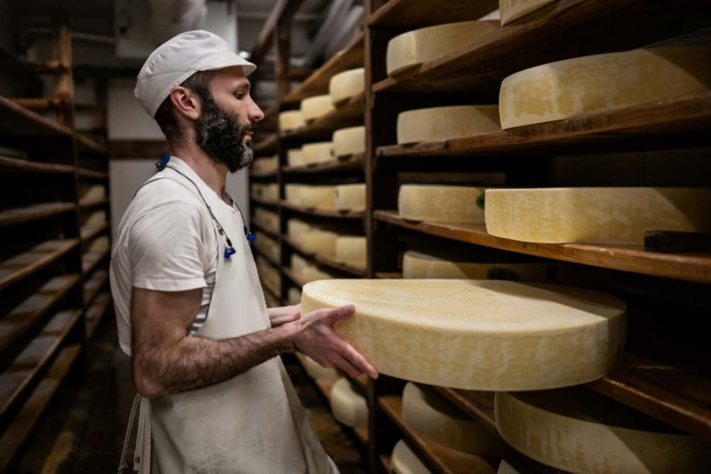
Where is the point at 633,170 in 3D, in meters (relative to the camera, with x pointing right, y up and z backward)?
(0.98, 0.23, -2.16)

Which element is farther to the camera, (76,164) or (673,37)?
(76,164)

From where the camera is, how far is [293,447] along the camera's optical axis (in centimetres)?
165

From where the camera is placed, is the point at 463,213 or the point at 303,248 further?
the point at 303,248

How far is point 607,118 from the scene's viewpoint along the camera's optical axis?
1205 mm

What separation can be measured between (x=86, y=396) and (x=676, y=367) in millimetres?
4110

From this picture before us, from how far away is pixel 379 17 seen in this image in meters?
2.52

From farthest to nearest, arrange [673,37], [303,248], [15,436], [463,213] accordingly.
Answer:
[303,248] → [15,436] → [463,213] → [673,37]

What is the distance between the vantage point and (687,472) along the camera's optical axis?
4.22ft

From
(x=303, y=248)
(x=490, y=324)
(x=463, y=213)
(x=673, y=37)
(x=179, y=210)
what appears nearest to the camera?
(x=490, y=324)

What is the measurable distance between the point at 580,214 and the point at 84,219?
635 centimetres

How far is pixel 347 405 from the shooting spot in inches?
128

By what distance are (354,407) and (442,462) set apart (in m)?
1.19

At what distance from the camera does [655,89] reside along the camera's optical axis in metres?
1.24

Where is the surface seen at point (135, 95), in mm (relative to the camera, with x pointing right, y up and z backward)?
(-635, 410, -1779)

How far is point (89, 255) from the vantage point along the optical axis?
6.41m

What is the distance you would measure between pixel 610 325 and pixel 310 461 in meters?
0.89

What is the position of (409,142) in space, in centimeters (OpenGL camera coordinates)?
(20, 35, -227)

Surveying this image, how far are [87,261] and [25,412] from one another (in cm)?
274

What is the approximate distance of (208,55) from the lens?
1644 mm

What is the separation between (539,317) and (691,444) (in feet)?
1.36

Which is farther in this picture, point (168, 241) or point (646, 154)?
point (646, 154)

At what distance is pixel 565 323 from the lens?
1208 millimetres
